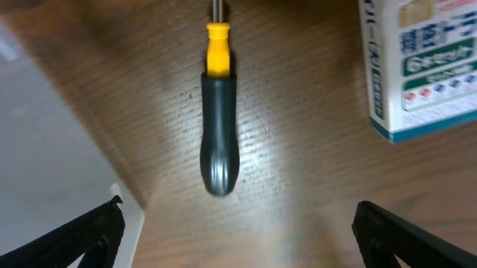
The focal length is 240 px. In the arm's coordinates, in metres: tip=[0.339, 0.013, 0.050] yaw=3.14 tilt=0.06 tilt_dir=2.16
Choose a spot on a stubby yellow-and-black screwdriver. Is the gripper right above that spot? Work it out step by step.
Stubby yellow-and-black screwdriver: at (219, 147)
Going straight down, the gripper lands at: (233, 155)
Gap right in the picture ≈ -0.008 m
Gap up in the picture ≈ 0.006 m
Picture right, in the arm's axes = (cos(yaw), sin(yaw)) = (cos(3.14), sin(3.14)) = (-1.000, 0.002)
Picture up, in the arm's axes = (-sin(yaw), cos(yaw)) = (-0.002, -1.000)
Move = gap right × picture right + gap up × picture up = -0.008 × (-1.000, 0.002) + 0.006 × (-0.002, -1.000) = (0.008, -0.006) m
Goal = tip + move = (0.339, 0.013) + (0.008, -0.006) = (0.347, 0.007) m
Length of the move = √(0.008² + (-0.006)²) = 0.010 m
Lined up (within 0.02 m)? 0.010 < 0.02, so yes
